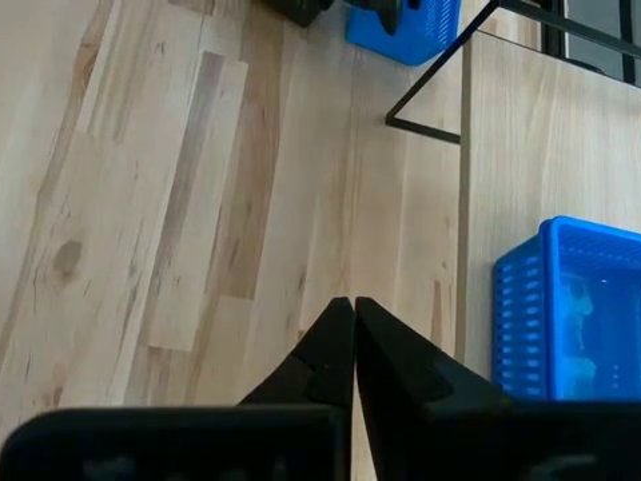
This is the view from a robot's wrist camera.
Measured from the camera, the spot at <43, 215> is 0.342 m away.
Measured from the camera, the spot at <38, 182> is 0.346 m away.
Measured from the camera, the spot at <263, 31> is 0.442 m away.
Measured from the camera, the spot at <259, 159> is 0.411 m away.
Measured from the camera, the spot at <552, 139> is 0.332 m away.
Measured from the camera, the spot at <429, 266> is 0.446 m away.
